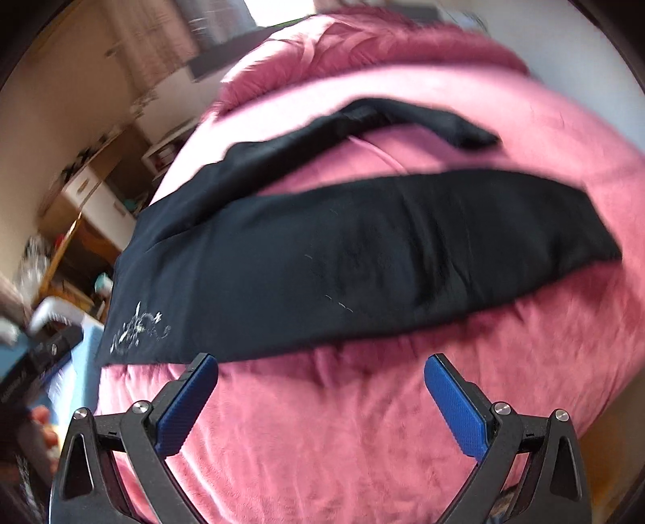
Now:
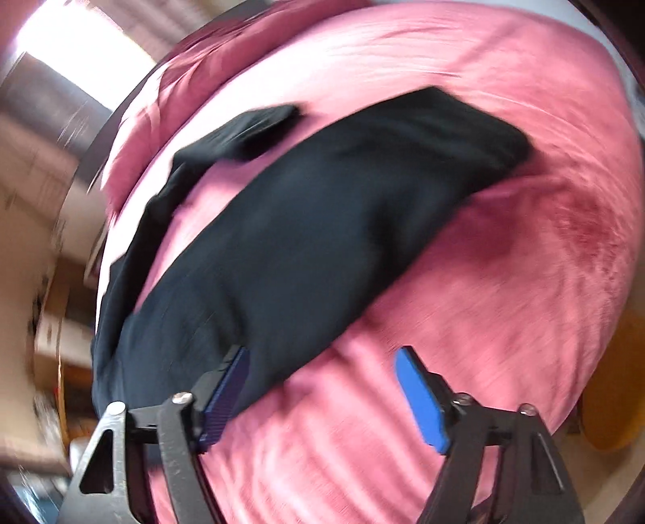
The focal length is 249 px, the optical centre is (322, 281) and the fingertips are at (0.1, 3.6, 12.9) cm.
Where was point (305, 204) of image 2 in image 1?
[511, 210]
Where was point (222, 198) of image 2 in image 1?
[419, 158]
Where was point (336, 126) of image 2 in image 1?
[533, 177]
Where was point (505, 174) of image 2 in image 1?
[607, 261]
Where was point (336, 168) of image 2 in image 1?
[533, 201]
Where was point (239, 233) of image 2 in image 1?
[450, 197]
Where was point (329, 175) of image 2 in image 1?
[528, 203]
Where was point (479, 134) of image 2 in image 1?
[601, 233]
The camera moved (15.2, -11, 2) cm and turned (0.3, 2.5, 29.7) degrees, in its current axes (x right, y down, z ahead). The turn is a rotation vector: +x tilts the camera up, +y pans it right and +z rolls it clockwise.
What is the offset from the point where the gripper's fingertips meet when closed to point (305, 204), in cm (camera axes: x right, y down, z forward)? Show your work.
In image 1: (511, 210)
Lens distortion: too large to triangulate
Depth by eye ≈ 20.0 cm
Right of the camera = (x − centre x) × depth ÷ focal length = (305 − 322) × 20.0 ÷ 249 = -1.4 cm
Down from the camera = (y − centre y) × depth ÷ focal length = (204 − 281) × 20.0 ÷ 249 = -6.2 cm
Offset = (right, down, depth) − fingertips = (-1.4, -6.2, 20.0) − (0.1, 3.6, 12.9) = (-1.5, -9.8, 7.1) cm
Would closing now pinch that exact spot? no
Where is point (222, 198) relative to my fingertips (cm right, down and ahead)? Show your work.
In image 1: (419, 158)
Lens distortion: too large to triangulate
Depth by eye ≈ 28.6 cm
Right of the camera ≈ -12.8 cm
Down from the camera ≈ -10.5 cm
Offset = (right, down, depth) − fingertips = (-12.8, -10.5, 28.6) − (0.1, 3.6, 12.9) = (-12.9, -14.1, 15.7) cm
Would closing now pinch that exact spot? no
